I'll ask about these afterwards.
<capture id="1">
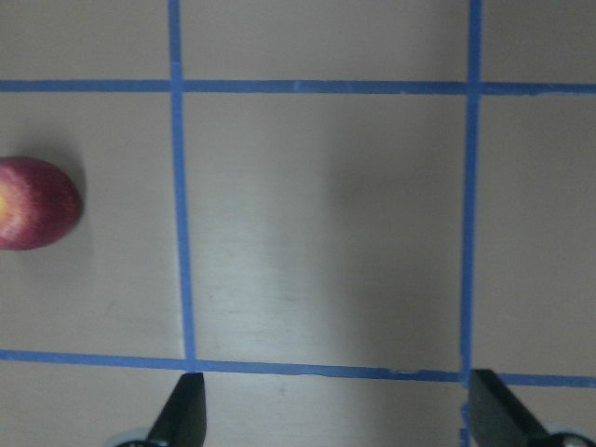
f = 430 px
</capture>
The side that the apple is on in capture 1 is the left.
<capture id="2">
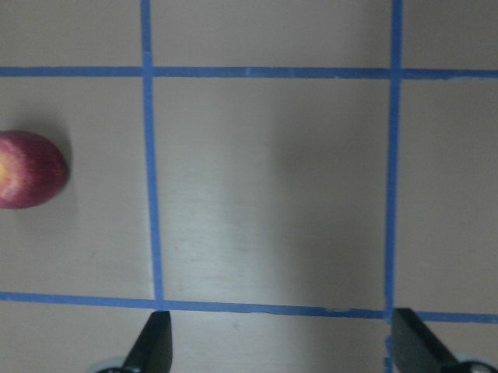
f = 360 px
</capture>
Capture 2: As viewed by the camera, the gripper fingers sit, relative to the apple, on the right.
